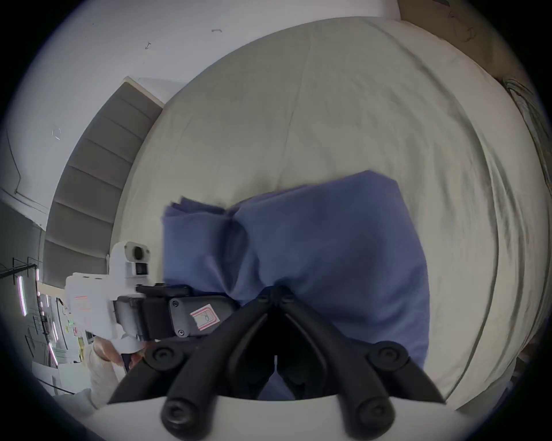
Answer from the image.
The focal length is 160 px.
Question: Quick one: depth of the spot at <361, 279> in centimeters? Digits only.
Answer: 9.4

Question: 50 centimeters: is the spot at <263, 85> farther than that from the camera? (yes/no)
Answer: no

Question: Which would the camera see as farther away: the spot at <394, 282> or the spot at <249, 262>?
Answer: spot at <249, 262>

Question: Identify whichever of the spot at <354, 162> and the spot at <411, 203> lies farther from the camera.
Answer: spot at <354, 162>

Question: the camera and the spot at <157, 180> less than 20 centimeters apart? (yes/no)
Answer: no

